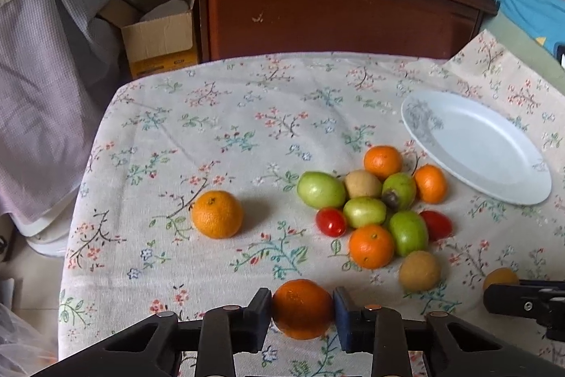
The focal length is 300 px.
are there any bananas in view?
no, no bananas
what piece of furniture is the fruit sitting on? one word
table
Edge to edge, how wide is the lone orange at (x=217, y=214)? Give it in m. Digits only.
0.036
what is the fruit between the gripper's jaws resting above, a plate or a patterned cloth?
a patterned cloth
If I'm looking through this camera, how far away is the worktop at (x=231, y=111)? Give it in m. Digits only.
0.304
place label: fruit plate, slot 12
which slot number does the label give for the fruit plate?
slot 12
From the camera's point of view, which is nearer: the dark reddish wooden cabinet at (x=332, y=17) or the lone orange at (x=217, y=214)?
lone orange
